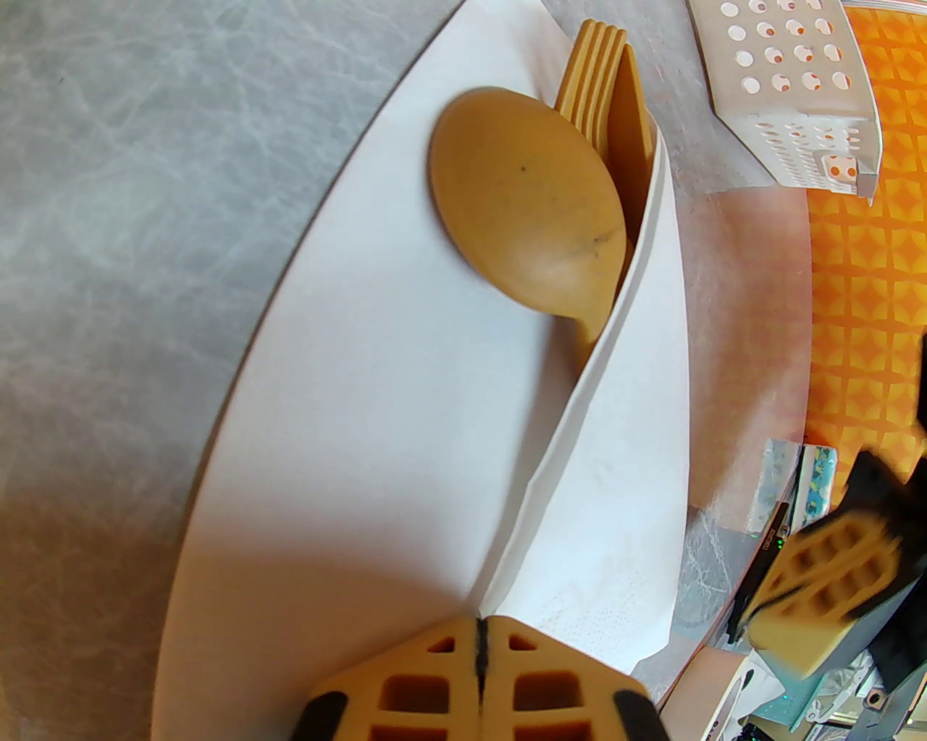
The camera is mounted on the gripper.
If I wanted my jaws lined up with the fork near (590, 80), how far would I slide sideways (millimeters)? Digits only. Positive means left. Answer: -33
Does the end effector need a leftward or rightward shift to align with the spoon near (529, 210)? Answer: right
Robot self-check: advance 25mm in gripper direction; still short of the fork near (590, 80)? Return a boolean. Answer: true
